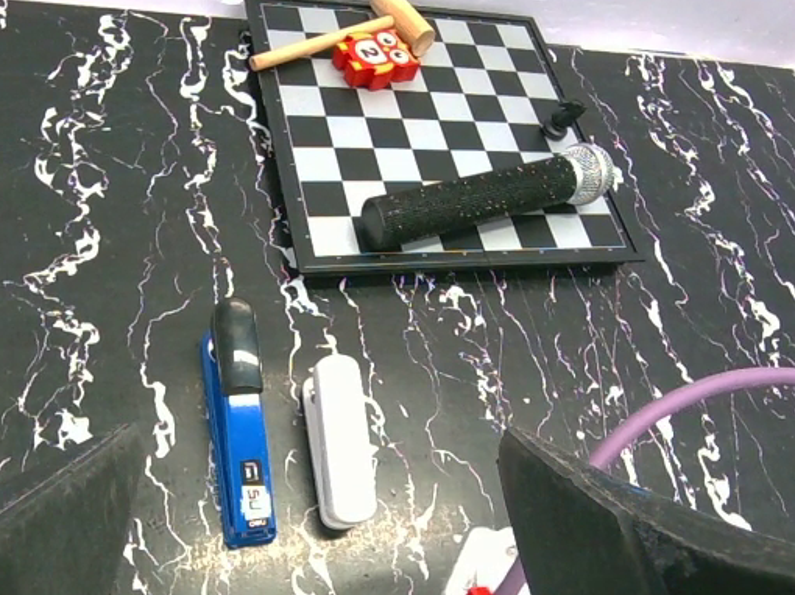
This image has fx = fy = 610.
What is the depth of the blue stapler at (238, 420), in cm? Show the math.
Real size: about 15.3 cm
Edge pixels: (223, 300), (254, 544)
Size in the image = sqrt((254 - 223)^2 + (544 - 300)^2) = 246 px
Distance from the camera = focal length * real size / size in the image = 610 * 15.3 / 246 = 37.9 cm
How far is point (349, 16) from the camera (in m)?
0.59
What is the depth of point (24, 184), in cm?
45.4
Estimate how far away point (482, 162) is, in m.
0.54
